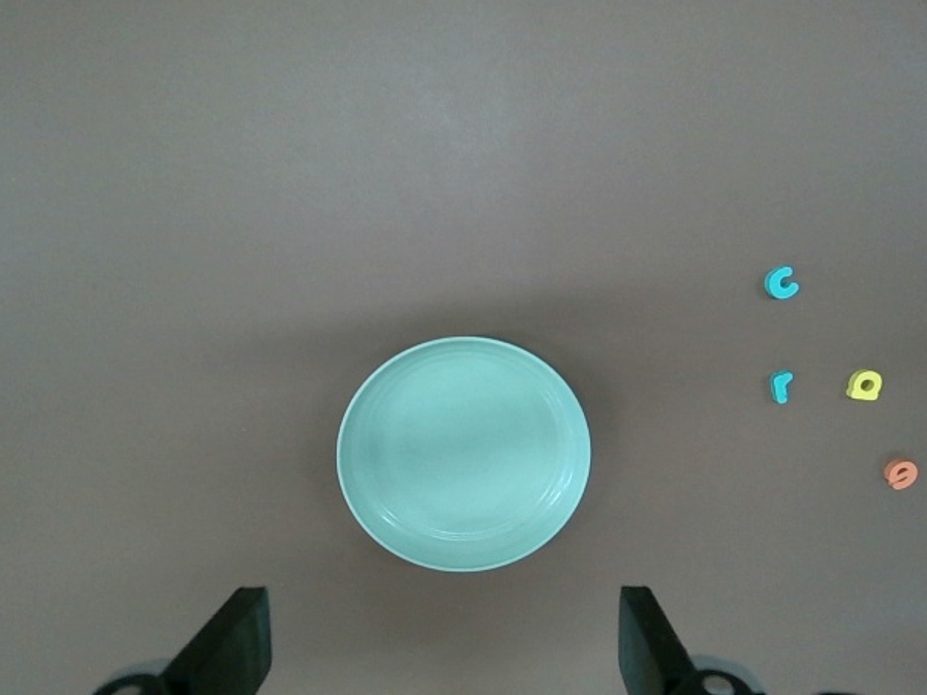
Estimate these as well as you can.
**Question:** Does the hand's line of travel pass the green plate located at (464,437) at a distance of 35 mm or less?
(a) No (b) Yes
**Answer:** b

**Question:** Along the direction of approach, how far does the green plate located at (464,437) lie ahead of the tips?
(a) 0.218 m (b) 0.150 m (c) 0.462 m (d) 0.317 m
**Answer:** d

